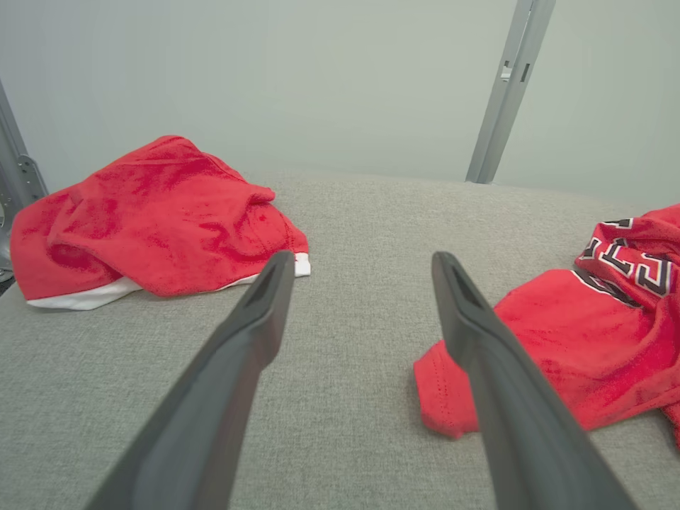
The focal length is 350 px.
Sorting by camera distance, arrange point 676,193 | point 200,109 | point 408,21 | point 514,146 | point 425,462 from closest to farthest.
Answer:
point 425,462 → point 408,21 → point 200,109 → point 514,146 → point 676,193

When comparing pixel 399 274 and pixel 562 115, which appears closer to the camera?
pixel 399 274

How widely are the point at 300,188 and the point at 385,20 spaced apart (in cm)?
41.9

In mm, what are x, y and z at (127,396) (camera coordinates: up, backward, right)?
(-82, -202, -122)

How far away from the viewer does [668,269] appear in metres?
0.248

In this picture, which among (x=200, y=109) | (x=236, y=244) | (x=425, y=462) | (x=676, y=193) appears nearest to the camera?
(x=425, y=462)

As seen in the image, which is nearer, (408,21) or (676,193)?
(408,21)

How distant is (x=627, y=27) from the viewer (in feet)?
2.034

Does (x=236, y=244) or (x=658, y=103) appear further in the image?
(x=658, y=103)

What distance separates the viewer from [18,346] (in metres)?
0.225

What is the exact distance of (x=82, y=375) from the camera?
0.211 meters

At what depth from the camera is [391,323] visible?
250 millimetres

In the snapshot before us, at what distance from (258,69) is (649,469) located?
74.3 centimetres

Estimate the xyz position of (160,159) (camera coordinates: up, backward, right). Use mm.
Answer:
(83, -300, -156)

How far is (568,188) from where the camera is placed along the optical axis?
2.714 feet

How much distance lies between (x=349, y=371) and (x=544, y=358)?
0.395 ft

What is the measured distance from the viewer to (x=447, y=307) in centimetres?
9.1

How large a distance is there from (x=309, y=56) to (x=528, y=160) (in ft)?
1.773

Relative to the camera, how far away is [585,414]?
0.641 feet

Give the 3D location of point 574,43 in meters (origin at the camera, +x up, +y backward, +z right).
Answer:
(0.419, -0.638, 0.465)

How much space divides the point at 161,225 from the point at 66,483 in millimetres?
171

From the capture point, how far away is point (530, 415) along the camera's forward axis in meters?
0.062

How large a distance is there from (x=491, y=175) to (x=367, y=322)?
2.262 feet
